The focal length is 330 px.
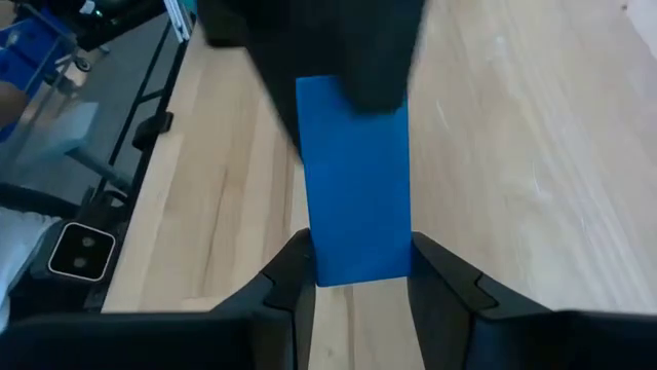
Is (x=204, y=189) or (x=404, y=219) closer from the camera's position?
(x=404, y=219)

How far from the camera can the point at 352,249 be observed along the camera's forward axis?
0.10 meters

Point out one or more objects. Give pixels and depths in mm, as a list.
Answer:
- long flat blue rectangular block [354, 179]: 94 mm

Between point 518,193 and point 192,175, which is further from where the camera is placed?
point 192,175

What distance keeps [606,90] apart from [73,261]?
1.326 ft

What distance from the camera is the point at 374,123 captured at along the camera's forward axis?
9.1 cm

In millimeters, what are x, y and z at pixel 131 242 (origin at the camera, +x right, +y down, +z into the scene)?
(-186, 52, 311)

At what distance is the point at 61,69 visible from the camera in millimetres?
2871

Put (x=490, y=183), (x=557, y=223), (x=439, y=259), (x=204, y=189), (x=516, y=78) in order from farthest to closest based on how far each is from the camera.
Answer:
(x=204, y=189), (x=516, y=78), (x=490, y=183), (x=557, y=223), (x=439, y=259)

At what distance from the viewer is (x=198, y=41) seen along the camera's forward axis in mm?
442

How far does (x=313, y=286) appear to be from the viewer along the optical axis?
3.55 inches

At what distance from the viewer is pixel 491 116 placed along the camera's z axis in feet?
0.70

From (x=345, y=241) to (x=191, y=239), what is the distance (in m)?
0.22

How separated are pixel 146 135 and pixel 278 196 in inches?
8.59

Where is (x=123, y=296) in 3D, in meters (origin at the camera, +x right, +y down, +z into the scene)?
(-0.177, 0.095, 0.283)

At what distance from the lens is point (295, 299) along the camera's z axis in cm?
6.6

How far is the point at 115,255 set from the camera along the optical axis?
30.7cm
